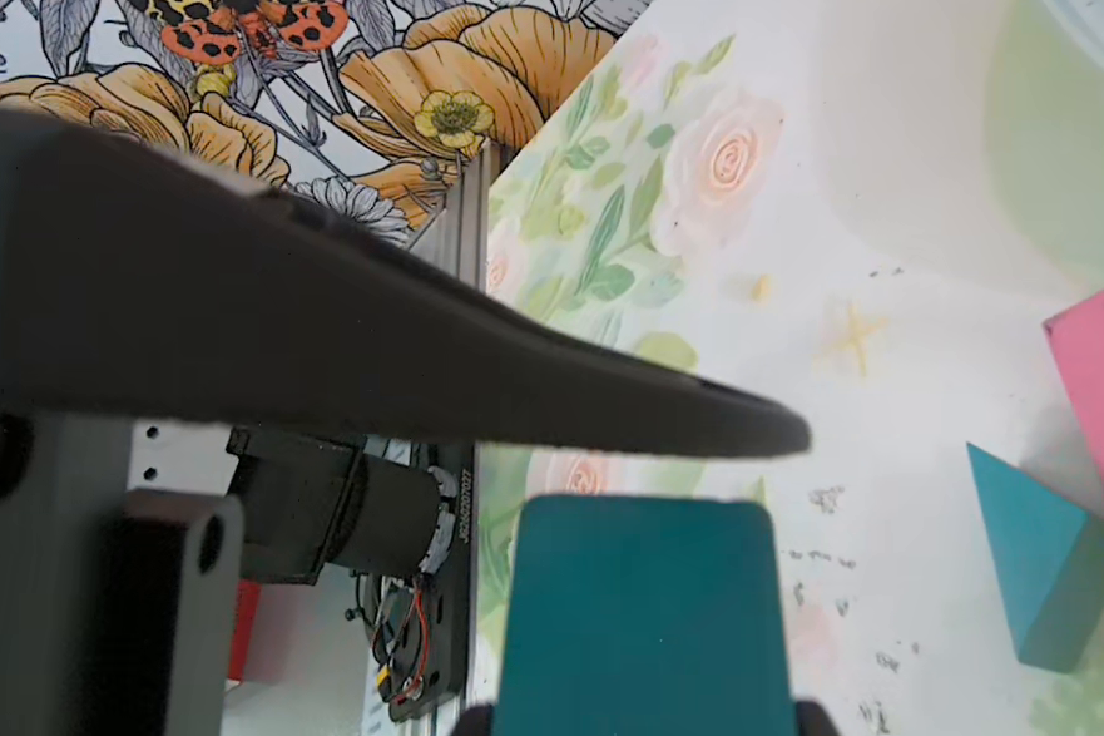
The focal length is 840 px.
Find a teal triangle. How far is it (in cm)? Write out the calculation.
Location: (1031, 523)
Endpoints: (992, 550), (1084, 527)
Size in pixels = √((1084 − 992)² + (550 − 527)²) = 95 px
True size ≈ 2.4 cm
Distance from the camera = focal length × true size / size in pixels = 840 × 2.4 / 95 = 21.2 cm
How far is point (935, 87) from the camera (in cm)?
35.0
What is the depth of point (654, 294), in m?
0.46
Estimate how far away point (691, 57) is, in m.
0.51
